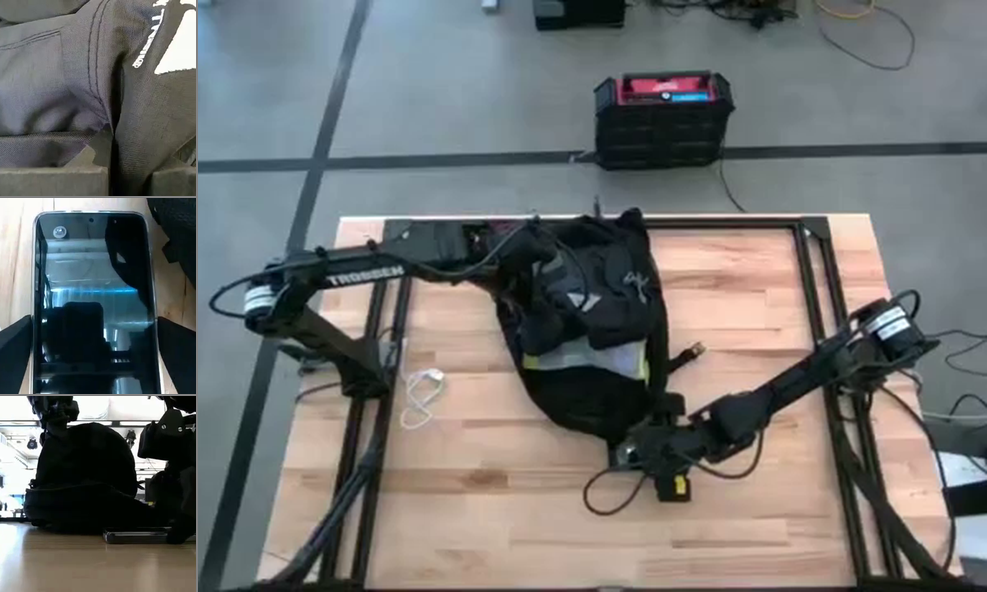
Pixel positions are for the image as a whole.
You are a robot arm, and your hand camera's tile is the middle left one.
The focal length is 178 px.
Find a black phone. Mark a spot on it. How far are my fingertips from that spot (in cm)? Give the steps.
Where the fingertips would meet: pixel (100, 326), depth ≈ 10.9 cm
Black phone: pixel (94, 296), depth ≈ 10.8 cm
Forward = object depth - fingertip depth = 10.8 - 10.9 = -0.1 cm
Right of the fingertips ≈ -0.4 cm
Down from the fingertips ≈ -1.9 cm
Distance = sqrt(forward^2 + right^2 + down^2) = sqrt((-0.1)^2 + (-0.4)^2 + (-1.9)^2) = 1.9 cm
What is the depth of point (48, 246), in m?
0.111
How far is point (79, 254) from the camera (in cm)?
11.1
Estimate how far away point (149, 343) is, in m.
0.104
